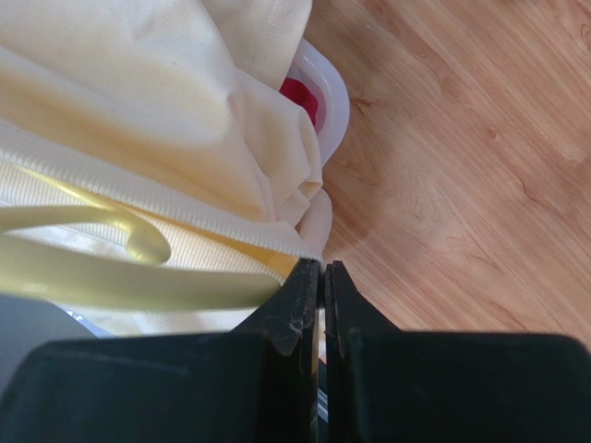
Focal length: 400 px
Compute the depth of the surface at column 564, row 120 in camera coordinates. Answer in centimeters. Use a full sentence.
In camera coordinates, the surface at column 564, row 120 has a depth of 29.5 cm.
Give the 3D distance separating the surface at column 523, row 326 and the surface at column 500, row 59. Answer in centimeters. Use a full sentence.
The direct distance between the surface at column 523, row 326 and the surface at column 500, row 59 works out to 23.2 cm.
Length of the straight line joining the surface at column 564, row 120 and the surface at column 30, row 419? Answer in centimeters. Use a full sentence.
The 3D distance between the surface at column 564, row 120 and the surface at column 30, row 419 comes to 36.4 cm.
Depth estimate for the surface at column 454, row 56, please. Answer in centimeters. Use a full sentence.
Along the camera's viewing axis, the surface at column 454, row 56 is 30.3 cm out.
